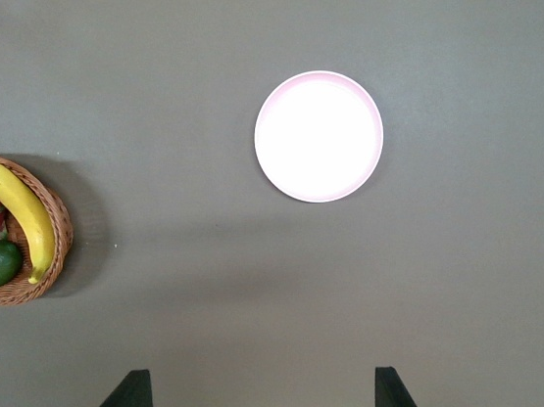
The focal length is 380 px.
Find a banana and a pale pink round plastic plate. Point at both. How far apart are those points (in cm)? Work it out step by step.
Banana: pixel (4, 185), depth ≈ 54.7 cm
Pale pink round plastic plate: pixel (320, 136), depth ≈ 59.4 cm
Difference across the image ≈ 47.0 cm
Depth difference = 59.4 - 54.7 = 4.7 cm
Straight-line distance = sqrt(difference across the image^2 + depth difference^2) = sqrt(47.0^2 + 4.7^2) = 47.2 cm
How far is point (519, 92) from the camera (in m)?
0.575
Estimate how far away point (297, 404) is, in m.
0.704
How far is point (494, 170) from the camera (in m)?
0.600
